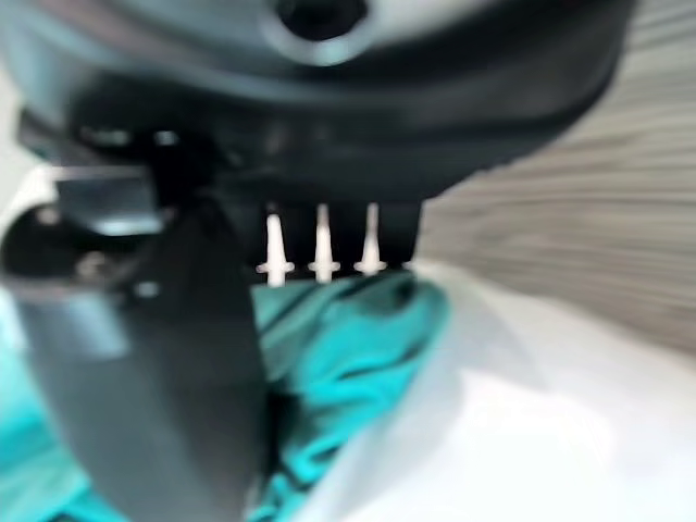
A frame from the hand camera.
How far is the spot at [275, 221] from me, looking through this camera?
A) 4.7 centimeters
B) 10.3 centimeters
B
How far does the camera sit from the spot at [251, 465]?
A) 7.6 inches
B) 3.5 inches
B
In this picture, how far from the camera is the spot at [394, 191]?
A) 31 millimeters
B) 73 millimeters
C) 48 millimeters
B
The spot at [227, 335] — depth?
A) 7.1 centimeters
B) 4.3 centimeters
A
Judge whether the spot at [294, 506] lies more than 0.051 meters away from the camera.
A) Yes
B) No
A
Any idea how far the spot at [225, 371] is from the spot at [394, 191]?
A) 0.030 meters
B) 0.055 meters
B
